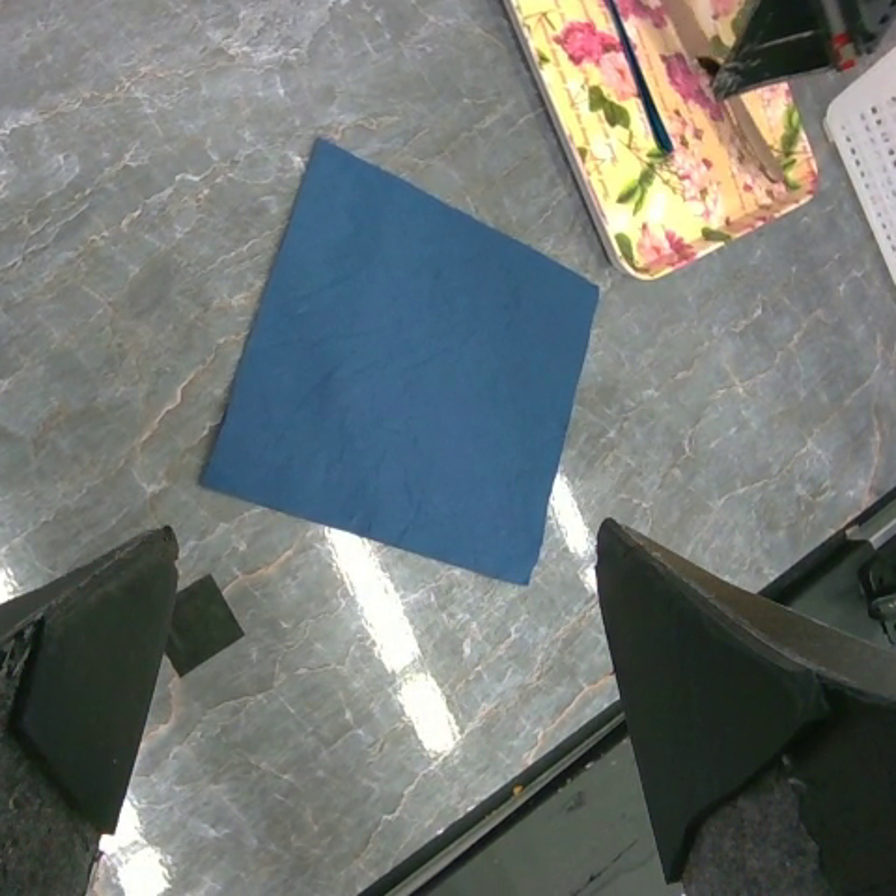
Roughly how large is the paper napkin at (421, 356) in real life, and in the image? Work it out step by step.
True span ≈ 19.8 cm
Endpoints: (362, 536), (469, 216)
Span in the image = √((469 - 362)² + (536 - 216)²) = 337 px
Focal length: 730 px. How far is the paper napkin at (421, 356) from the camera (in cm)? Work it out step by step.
Distance = focal length · true span / span in the image = 730 · 19.8 / 337 = 42.9 cm
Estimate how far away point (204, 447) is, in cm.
36.6
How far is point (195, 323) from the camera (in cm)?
36.7
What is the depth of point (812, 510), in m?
0.54
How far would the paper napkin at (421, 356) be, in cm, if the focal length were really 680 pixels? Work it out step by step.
Distance = focal length · true span / span in the image = 680 · 19.8 / 337 = 40.0 cm
